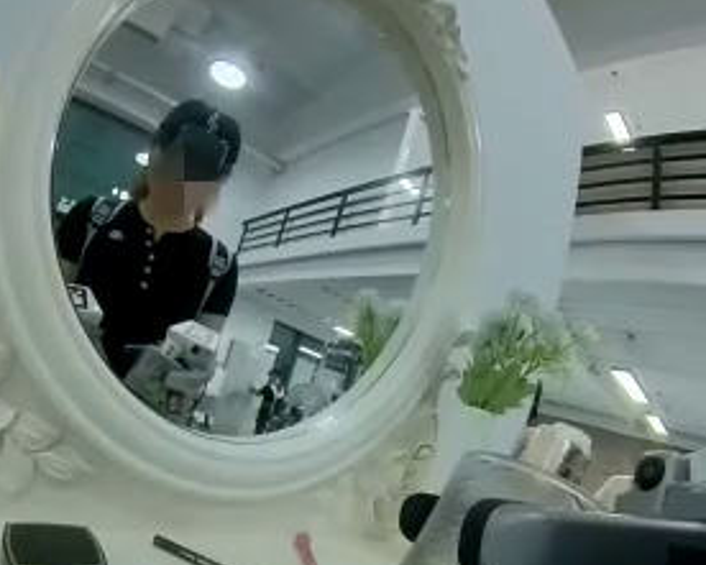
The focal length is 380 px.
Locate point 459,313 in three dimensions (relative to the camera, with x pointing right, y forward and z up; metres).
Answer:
(0.143, 0.528, -0.037)

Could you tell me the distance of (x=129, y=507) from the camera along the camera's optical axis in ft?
0.816

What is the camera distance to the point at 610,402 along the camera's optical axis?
12.873 ft

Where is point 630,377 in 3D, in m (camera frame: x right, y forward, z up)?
(3.000, 3.711, -0.806)

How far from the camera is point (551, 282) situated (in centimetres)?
82.0

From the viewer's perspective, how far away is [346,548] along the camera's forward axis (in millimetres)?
372

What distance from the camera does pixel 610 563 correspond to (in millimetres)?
69

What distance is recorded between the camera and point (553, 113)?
84.7 cm

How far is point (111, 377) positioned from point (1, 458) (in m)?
0.107

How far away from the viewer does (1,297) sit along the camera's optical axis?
20.6 cm

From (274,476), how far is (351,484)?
0.119 meters

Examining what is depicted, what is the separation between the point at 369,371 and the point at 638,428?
4.847 metres

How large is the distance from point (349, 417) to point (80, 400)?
11.24 inches

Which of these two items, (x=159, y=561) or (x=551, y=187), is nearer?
(x=159, y=561)

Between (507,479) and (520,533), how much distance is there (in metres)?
0.048

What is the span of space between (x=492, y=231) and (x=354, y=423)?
378 millimetres

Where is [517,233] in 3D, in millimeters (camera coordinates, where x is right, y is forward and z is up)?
(288, 696, 95)

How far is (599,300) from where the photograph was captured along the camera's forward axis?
285.0 cm

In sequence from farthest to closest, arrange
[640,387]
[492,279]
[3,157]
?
[640,387]
[492,279]
[3,157]

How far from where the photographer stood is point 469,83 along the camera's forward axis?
0.550 metres

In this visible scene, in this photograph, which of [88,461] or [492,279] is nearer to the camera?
[88,461]

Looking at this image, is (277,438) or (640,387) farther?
(640,387)

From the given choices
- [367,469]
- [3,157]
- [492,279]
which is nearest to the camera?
[3,157]
